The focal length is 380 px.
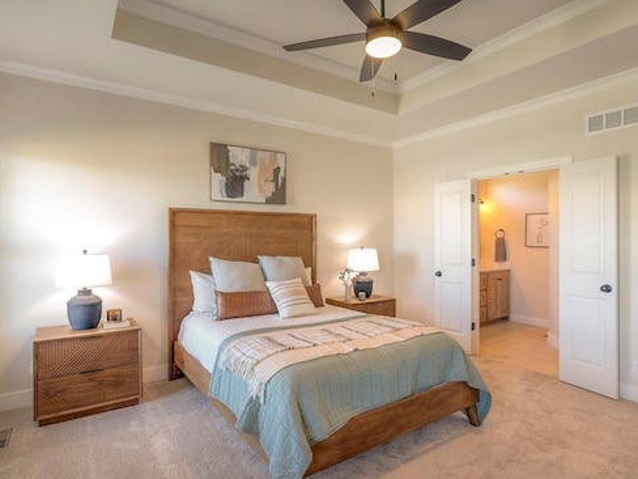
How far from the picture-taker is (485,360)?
14.1 ft

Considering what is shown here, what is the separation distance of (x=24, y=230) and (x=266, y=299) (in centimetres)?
203

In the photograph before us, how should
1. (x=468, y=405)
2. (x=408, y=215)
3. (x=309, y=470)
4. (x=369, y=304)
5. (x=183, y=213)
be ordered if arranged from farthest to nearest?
1. (x=408, y=215)
2. (x=369, y=304)
3. (x=183, y=213)
4. (x=468, y=405)
5. (x=309, y=470)

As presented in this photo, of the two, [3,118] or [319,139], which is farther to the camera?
[319,139]

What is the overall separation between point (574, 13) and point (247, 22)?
95.3 inches

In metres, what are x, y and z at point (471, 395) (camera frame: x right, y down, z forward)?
(1.08, 1.11, 2.76)

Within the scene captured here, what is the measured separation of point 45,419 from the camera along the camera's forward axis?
2.62m

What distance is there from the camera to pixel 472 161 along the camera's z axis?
4.47 meters

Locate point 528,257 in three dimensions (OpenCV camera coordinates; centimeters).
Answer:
(341, 28, 633)

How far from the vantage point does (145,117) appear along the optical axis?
3.47m

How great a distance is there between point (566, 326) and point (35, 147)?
16.2ft

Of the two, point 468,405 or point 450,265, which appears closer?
point 468,405

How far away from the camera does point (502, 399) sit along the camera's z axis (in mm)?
3234

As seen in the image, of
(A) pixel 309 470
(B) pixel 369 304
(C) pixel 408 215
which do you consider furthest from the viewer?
(C) pixel 408 215

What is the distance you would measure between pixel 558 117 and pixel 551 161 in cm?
43

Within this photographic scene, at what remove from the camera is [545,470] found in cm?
228

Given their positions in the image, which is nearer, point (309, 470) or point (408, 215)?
point (309, 470)

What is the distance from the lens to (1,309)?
9.39 feet

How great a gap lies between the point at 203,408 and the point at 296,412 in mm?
1427

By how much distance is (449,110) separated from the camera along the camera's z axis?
4099 millimetres

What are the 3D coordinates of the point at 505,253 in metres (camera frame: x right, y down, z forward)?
(3.16, 0.23, 6.58)

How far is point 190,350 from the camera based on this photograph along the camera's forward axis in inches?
125

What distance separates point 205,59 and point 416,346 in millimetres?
2676
